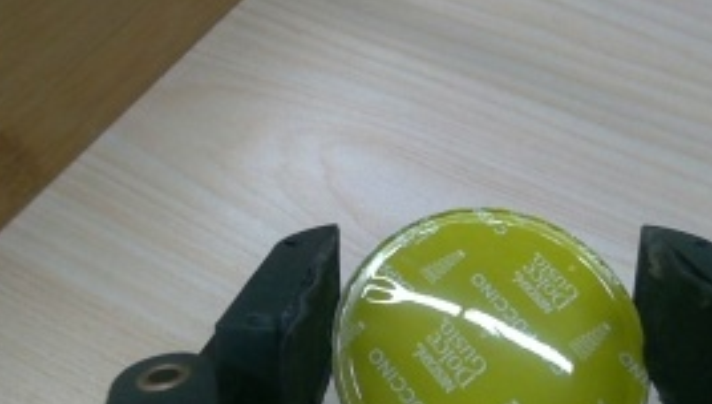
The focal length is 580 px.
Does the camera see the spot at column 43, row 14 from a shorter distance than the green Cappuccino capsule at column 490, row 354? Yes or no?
No.
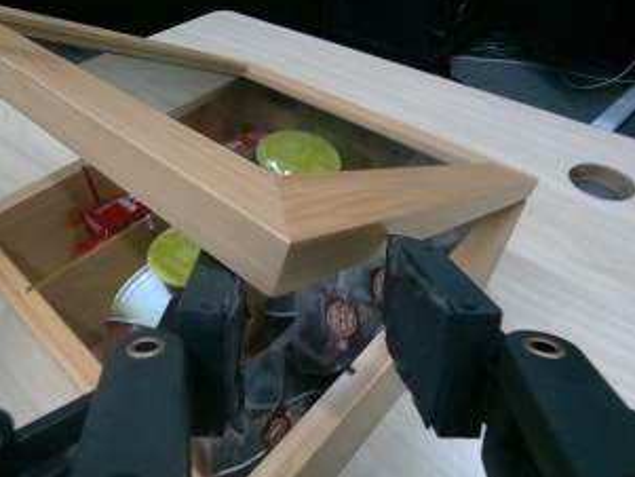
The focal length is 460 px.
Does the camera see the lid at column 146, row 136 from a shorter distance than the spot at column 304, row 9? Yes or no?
Yes.
